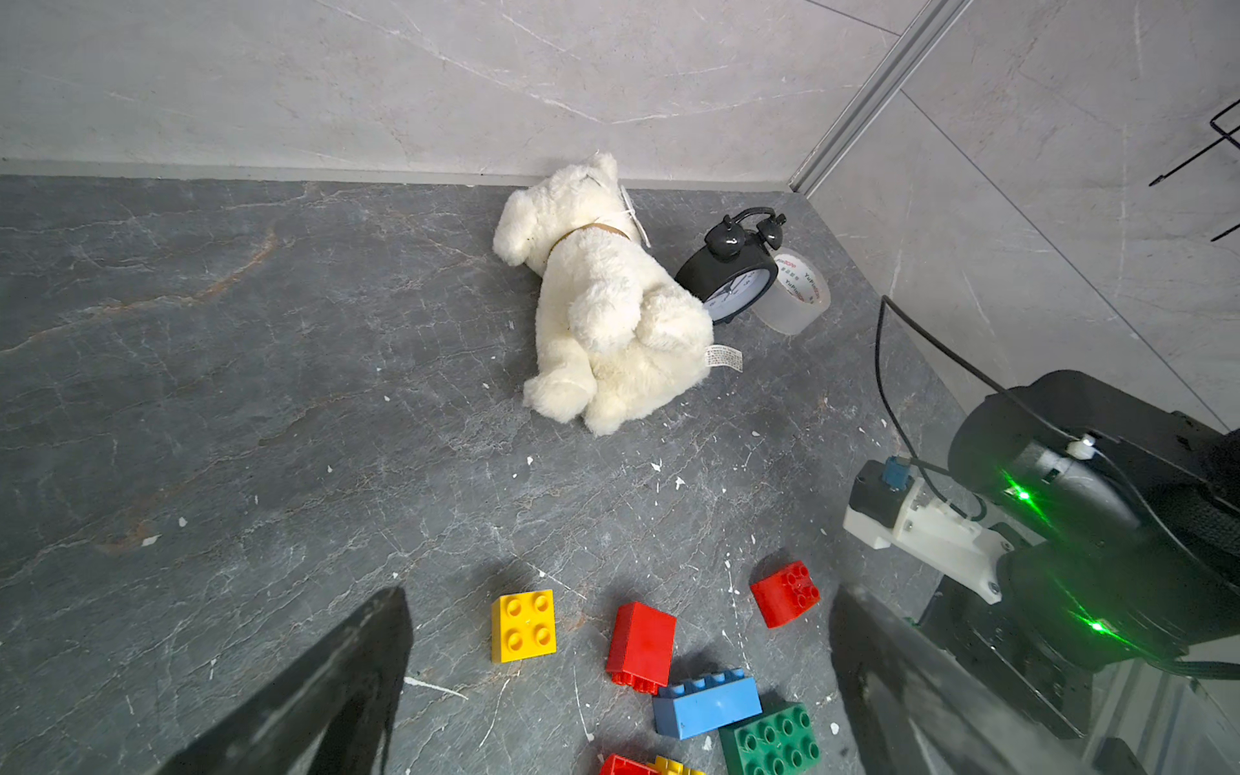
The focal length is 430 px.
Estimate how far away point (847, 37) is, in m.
0.594
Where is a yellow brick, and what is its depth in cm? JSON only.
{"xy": [523, 615], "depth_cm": 25.5}
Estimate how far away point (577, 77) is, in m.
0.469
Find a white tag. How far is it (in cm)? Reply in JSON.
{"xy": [721, 356], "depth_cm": 35.9}
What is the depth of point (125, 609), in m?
0.225
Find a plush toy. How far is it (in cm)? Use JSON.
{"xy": [622, 327], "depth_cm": 29.0}
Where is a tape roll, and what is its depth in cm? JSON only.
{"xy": [794, 302], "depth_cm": 51.4}
